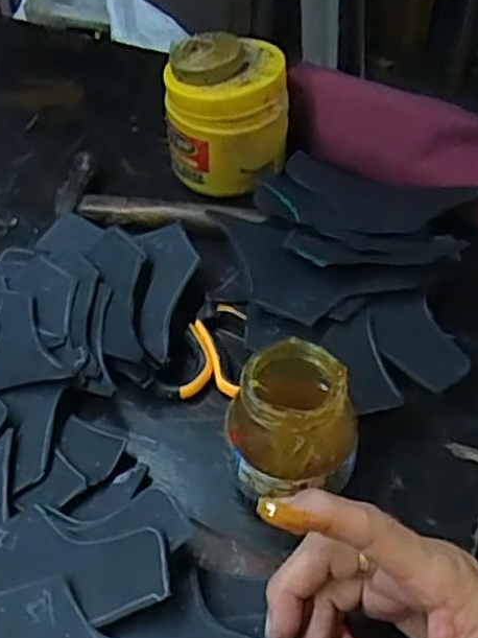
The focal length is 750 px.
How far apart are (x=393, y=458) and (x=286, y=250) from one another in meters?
0.152

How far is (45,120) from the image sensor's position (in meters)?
0.696

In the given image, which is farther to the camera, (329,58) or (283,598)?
(329,58)

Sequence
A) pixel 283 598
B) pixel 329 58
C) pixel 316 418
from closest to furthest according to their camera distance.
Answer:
1. pixel 283 598
2. pixel 316 418
3. pixel 329 58

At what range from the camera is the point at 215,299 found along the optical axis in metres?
0.505

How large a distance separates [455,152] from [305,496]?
1.104 feet

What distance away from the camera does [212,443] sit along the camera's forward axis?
453mm

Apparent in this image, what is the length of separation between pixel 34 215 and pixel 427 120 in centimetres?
31.6

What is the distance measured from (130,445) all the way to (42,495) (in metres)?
0.060

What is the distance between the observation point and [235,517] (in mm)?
416

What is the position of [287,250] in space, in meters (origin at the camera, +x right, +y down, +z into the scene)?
(0.032, -0.046, 0.496)

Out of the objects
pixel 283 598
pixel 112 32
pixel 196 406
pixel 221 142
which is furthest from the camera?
pixel 112 32

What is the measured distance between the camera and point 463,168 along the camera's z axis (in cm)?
54.6

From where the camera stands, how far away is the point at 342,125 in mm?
577

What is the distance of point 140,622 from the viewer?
1.122 feet

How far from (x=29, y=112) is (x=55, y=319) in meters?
0.300

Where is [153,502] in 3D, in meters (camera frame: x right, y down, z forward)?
(-0.042, 0.092, 0.370)

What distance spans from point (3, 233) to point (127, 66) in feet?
0.850

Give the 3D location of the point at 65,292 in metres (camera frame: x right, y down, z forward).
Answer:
(-0.117, -0.018, 0.497)

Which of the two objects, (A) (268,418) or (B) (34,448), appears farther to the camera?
(B) (34,448)

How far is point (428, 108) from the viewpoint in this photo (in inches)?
21.35

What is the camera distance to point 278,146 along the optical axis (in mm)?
578

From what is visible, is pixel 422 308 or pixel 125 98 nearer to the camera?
pixel 422 308
